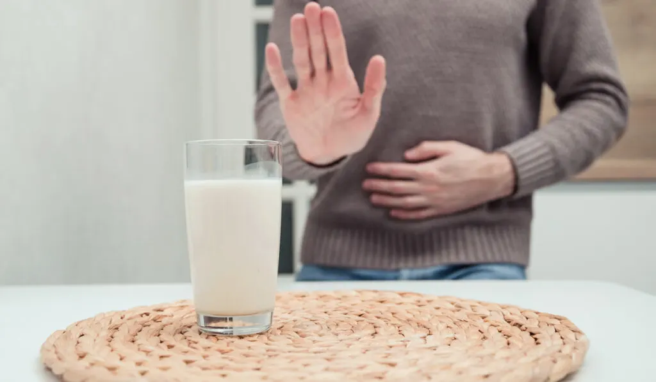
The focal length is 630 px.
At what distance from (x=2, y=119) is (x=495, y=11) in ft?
2.52

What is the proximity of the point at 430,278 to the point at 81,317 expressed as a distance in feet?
1.92

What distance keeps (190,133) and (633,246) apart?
4.77 ft

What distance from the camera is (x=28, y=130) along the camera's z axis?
3.04 feet

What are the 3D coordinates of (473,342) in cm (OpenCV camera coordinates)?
(10, 10, 44)

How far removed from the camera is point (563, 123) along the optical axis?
1076 millimetres

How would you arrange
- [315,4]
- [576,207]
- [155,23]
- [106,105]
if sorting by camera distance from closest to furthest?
[315,4] < [106,105] < [155,23] < [576,207]

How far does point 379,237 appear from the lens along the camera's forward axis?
1.05m

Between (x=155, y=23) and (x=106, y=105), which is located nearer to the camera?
(x=106, y=105)

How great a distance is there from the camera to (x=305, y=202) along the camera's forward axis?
214 centimetres

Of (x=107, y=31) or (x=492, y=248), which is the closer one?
(x=492, y=248)

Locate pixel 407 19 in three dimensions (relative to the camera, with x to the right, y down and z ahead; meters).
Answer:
(0.13, -0.29, 1.07)

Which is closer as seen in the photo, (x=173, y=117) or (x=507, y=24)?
(x=507, y=24)

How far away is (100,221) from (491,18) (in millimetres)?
792

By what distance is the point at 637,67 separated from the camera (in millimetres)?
2004

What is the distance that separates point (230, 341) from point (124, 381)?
115mm

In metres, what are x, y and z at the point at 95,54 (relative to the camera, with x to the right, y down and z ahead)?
(-0.43, -0.25, 1.18)

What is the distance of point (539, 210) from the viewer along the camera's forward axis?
2.02 metres

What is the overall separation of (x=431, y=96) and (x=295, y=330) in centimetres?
65

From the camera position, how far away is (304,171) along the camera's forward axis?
958mm

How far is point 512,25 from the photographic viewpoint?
41.6 inches

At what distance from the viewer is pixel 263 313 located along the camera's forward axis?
1.64ft

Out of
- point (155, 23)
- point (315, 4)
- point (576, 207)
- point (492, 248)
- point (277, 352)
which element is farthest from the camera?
point (576, 207)
